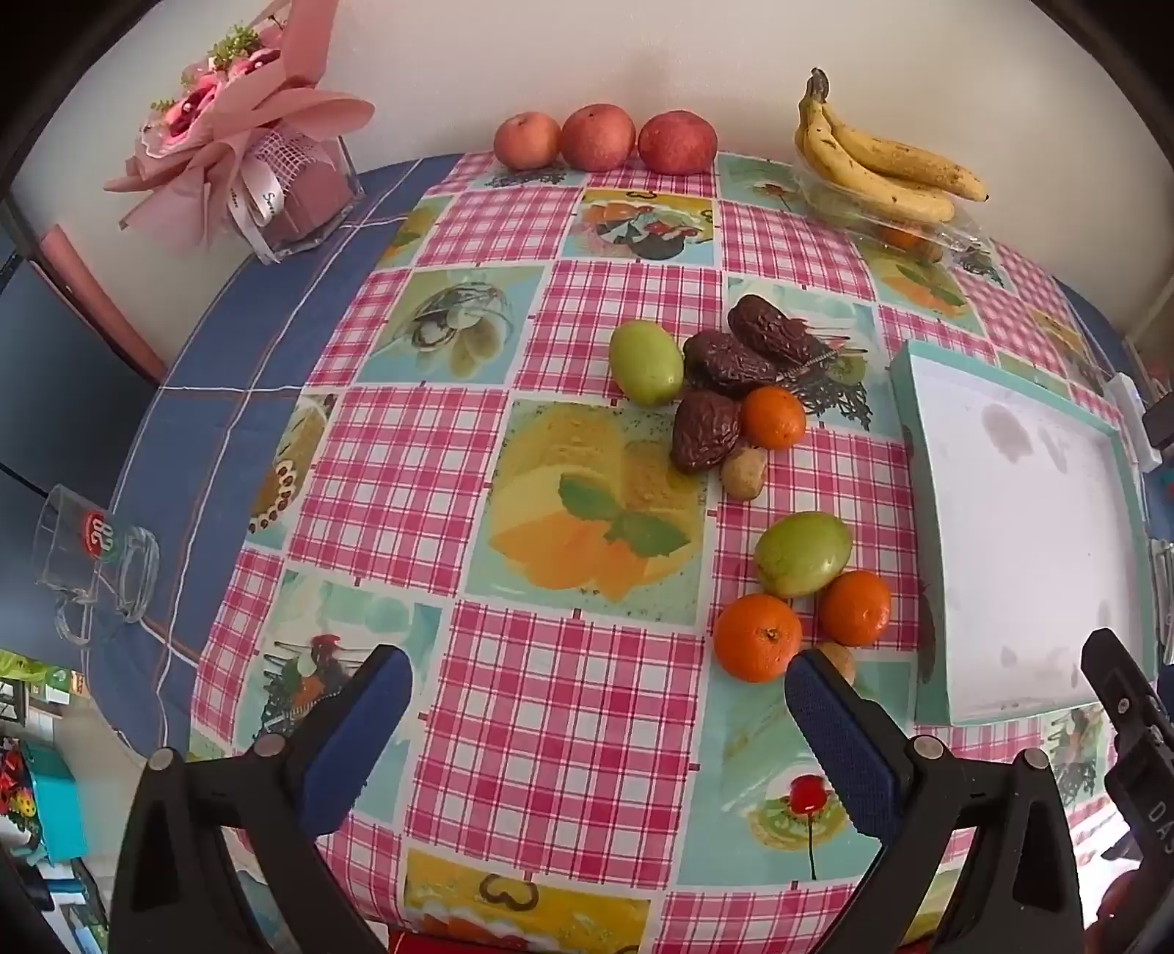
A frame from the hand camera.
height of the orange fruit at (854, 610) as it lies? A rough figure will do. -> roughly 28 mm
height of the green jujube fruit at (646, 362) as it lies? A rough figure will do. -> roughly 34 mm
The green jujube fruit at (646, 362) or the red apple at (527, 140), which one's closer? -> the green jujube fruit
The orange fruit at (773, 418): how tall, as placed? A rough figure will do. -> roughly 27 mm
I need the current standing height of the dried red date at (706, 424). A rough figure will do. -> roughly 27 mm
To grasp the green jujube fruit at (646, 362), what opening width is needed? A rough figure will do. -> roughly 38 mm
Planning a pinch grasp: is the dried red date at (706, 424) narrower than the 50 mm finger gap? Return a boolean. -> true
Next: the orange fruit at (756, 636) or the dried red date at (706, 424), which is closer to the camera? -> the orange fruit
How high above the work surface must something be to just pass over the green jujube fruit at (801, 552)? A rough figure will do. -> roughly 31 mm
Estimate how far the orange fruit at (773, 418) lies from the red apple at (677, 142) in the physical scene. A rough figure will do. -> roughly 306 mm
